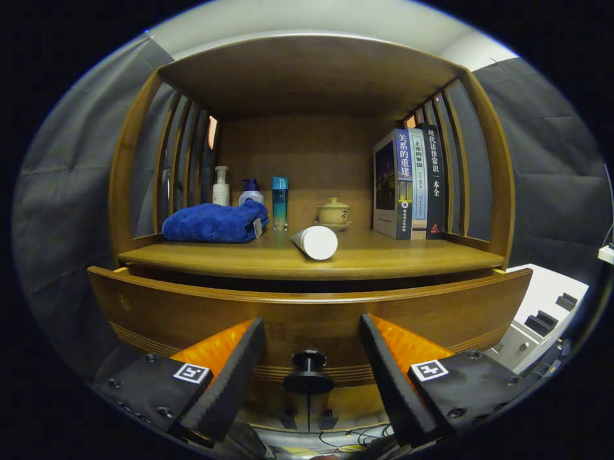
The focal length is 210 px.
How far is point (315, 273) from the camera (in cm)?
20.9
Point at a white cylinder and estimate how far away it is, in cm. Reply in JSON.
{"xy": [315, 240], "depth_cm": 24.0}
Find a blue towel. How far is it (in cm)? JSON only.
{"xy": [207, 222], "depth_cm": 34.8}
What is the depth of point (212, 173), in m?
0.544
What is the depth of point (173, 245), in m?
0.313
